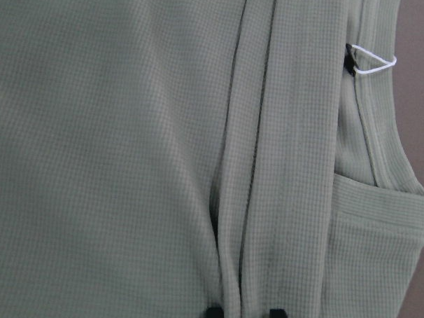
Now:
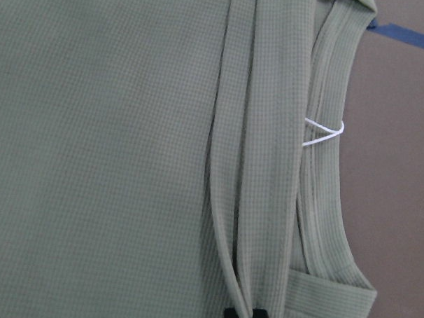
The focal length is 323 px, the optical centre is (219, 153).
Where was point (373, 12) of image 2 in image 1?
out of view
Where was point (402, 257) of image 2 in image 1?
out of view
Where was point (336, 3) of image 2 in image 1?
out of view
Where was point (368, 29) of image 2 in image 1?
out of view
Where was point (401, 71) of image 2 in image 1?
out of view
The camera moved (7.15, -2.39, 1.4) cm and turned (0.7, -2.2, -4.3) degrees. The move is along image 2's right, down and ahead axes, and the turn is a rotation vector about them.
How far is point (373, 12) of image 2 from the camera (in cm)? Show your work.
Match in image 1: out of view, so can't triangulate
Depth by eye ≈ 19.7 cm
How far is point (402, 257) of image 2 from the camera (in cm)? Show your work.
Match in image 1: out of view, so can't triangulate
Depth by eye ≈ 17.6 cm
